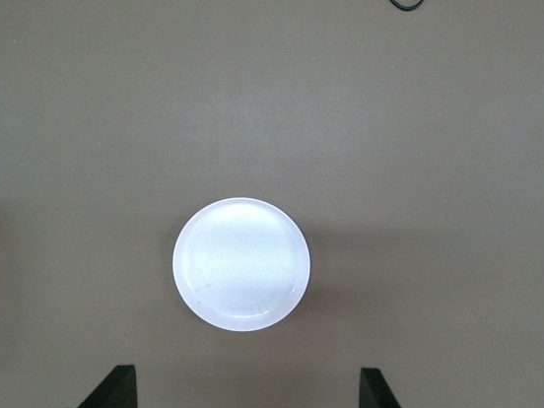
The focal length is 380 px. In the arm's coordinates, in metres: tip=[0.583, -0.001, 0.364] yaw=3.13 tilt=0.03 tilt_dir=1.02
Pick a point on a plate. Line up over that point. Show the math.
Plate: at (241, 263)
Spot straight below the gripper: (269, 245)
Offset right in the picture ≈ -0.039 m
Offset up in the picture ≈ -0.026 m
Picture right, in the arm's axes = (cos(yaw), sin(yaw)) = (cos(3.13), sin(3.13)) = (-1.000, 0.012)
Picture up, in the arm's axes = (-sin(yaw), cos(yaw)) = (-0.012, -1.000)
Move = offset right × picture right + offset up × picture up = -0.039 × (-1.000, 0.012) + (-0.026) × (-0.012, -1.000) = (0.039, 0.026) m
Target = tip + move = (0.583, -0.001) + (0.039, 0.026) = (0.622, 0.025) m
Length of the move = √(0.039² + 0.026²) = 0.047 m
Already lined up (within 0.02 m)? 0.047 ≥ 0.02, so no
